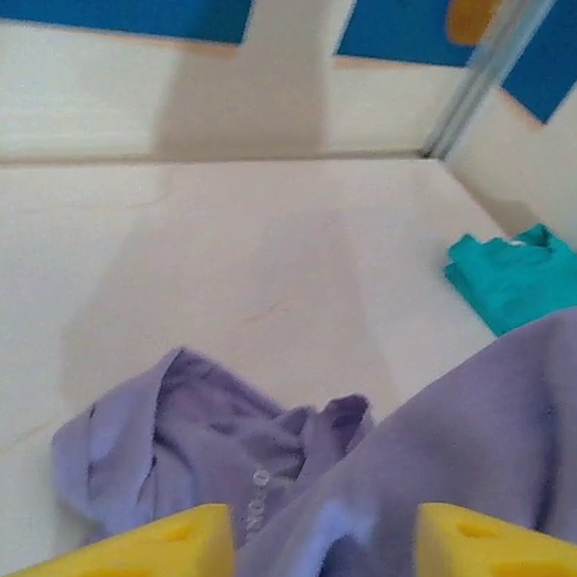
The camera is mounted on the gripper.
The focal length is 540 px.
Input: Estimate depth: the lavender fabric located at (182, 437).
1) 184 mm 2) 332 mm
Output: 2) 332 mm
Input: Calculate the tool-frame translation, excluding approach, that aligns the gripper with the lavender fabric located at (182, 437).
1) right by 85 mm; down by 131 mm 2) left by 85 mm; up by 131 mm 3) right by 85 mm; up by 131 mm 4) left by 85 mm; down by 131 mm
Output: 4) left by 85 mm; down by 131 mm
